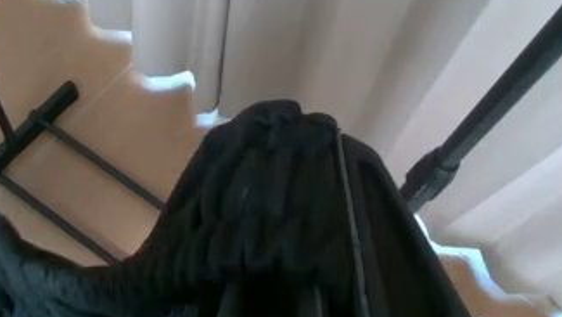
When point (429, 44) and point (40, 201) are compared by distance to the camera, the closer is point (429, 44).
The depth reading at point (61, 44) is 1.46 meters.
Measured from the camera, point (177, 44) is 1.35 meters away.
